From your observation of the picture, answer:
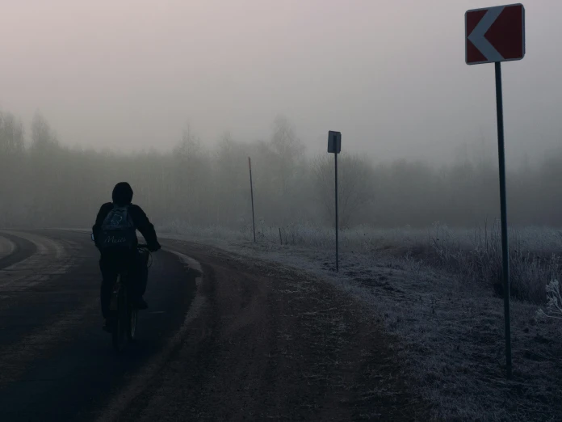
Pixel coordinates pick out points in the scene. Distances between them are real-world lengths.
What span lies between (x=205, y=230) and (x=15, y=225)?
29.9 metres

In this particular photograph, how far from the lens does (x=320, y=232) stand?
22.8 meters

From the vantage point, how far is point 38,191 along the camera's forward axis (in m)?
63.6

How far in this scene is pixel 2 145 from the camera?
61148 mm

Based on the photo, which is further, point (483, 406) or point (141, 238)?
point (141, 238)

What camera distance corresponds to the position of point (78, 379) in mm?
5041

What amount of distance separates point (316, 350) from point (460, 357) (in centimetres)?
156

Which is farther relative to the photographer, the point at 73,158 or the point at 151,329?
the point at 73,158

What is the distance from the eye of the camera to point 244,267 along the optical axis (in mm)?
13915

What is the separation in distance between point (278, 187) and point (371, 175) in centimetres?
1133

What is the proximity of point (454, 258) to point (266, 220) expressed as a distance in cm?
4535

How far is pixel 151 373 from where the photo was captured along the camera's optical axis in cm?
524

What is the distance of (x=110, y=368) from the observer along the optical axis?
5.43 metres

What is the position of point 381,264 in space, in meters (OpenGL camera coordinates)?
(2.63, -1.40, -13.68)

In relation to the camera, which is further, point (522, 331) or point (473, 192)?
point (473, 192)

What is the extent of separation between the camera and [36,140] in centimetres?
6622

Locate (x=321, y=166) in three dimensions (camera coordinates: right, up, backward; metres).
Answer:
(3.54, 3.82, -45.40)

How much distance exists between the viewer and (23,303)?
892cm

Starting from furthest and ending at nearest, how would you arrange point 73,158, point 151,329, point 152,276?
point 73,158 → point 152,276 → point 151,329

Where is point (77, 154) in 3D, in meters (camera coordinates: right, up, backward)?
(-27.93, 7.83, -71.68)

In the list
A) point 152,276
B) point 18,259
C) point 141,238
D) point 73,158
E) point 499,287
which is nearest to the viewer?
point 499,287

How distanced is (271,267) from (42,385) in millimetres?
8915

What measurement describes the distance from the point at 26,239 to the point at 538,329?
81.6ft
